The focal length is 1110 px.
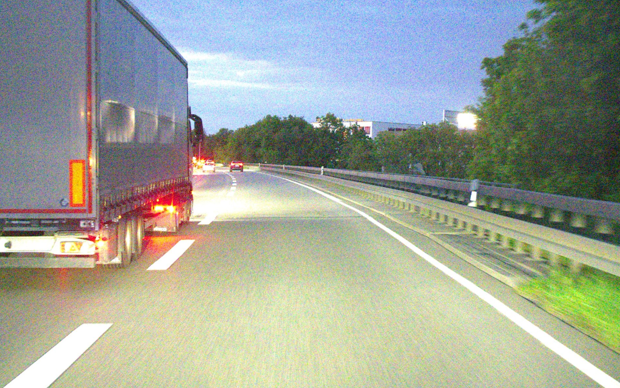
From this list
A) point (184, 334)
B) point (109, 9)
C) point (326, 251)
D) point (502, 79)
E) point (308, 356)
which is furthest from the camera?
point (502, 79)

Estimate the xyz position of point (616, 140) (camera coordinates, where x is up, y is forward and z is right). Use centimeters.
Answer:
(158, 3335, 922)

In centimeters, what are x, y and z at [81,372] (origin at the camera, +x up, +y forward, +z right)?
(-133, 833, -171)

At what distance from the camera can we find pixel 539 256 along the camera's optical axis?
18.0m

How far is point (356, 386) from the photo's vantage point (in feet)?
25.6

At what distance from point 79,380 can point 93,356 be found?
105cm

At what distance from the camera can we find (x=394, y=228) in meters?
26.4

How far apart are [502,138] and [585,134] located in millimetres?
2768

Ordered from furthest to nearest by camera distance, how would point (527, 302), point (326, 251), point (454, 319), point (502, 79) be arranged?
point (502, 79) → point (326, 251) → point (527, 302) → point (454, 319)

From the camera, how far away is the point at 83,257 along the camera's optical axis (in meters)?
12.5

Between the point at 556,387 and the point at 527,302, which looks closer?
the point at 556,387

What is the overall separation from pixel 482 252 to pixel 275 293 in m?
6.31

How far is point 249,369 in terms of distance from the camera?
841 cm

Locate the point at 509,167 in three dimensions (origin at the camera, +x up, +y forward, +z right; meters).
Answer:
(0.88, 37.32, 6.70)

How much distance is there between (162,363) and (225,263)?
28.1 ft

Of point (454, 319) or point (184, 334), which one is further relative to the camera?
point (454, 319)

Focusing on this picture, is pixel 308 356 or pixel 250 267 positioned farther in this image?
pixel 250 267

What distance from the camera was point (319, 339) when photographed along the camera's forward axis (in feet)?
32.9

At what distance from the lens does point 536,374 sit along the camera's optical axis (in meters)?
8.37

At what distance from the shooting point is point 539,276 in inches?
584

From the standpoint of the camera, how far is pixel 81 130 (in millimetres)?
11949

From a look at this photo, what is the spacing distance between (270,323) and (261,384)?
305 cm

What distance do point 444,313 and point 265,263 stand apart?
6.07 m
